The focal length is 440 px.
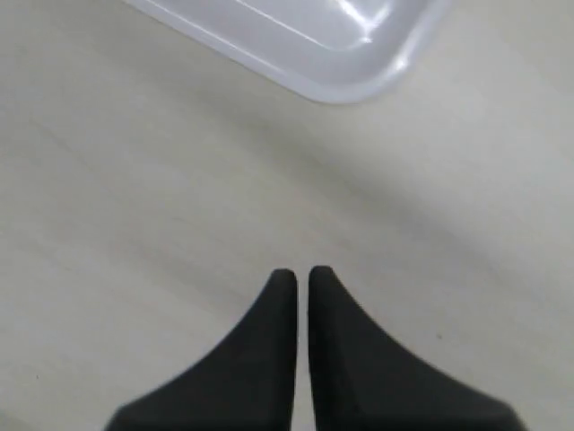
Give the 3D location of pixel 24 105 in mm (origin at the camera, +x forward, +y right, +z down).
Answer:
(194, -114, -40)

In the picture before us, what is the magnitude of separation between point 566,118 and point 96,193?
0.685 ft

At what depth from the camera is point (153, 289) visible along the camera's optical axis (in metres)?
0.22

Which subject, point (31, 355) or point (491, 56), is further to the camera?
point (31, 355)

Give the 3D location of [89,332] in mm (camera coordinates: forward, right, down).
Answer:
(232, -102, 70)

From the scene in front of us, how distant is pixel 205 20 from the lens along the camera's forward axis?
17.6 cm

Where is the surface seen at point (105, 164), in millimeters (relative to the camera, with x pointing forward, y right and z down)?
(202, -82, -15)

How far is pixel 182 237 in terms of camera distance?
21.3cm

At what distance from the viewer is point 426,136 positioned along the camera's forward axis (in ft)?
0.63

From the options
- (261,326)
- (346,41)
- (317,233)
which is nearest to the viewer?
(261,326)

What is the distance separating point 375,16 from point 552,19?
0.07 meters

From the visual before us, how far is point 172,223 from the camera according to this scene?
210 mm

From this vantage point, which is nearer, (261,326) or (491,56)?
(261,326)

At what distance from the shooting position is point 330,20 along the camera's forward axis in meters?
0.17

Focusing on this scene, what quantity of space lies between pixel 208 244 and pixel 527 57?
0.16 meters

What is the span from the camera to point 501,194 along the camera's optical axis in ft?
0.65

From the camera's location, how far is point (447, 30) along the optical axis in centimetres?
17.7

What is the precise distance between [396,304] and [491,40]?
0.410 ft

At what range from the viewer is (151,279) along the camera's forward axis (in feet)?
0.73

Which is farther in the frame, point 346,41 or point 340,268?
point 340,268

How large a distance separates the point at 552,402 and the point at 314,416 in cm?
12.4

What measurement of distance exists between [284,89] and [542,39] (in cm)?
10.4

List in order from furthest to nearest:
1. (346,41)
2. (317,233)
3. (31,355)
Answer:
(31,355) → (317,233) → (346,41)
